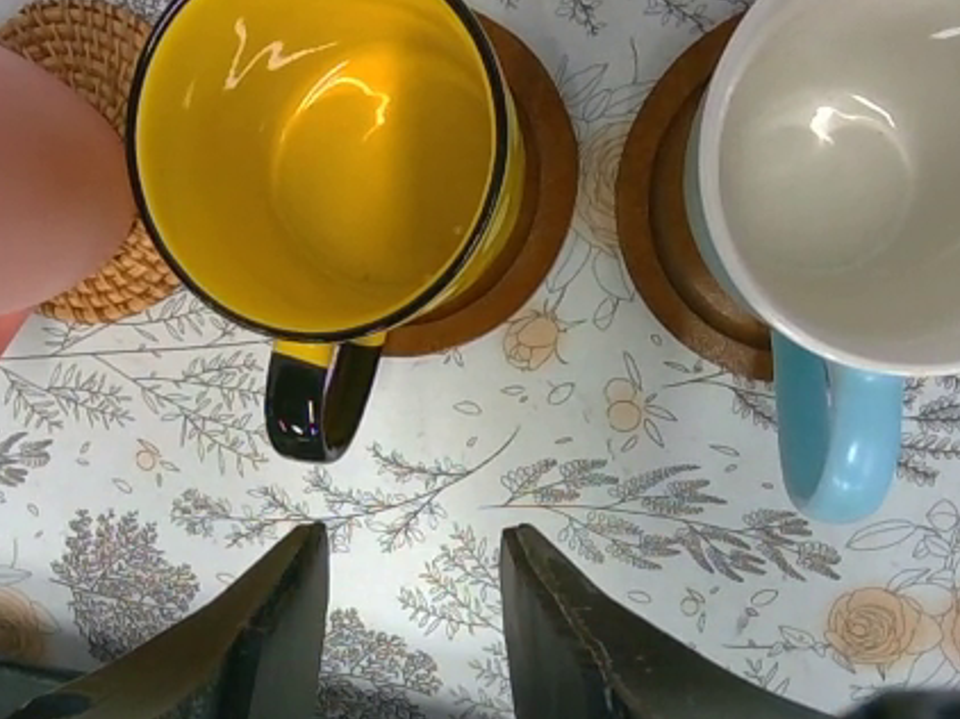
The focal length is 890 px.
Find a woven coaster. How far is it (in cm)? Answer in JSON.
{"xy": [87, 42], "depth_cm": 29.3}
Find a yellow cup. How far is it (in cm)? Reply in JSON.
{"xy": [326, 137], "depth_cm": 27.6}
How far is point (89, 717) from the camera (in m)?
0.070
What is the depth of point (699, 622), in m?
0.293
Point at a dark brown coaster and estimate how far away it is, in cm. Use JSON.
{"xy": [669, 274], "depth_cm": 26.5}
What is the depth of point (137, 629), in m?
0.337
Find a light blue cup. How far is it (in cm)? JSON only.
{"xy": [913, 194], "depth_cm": 24.2}
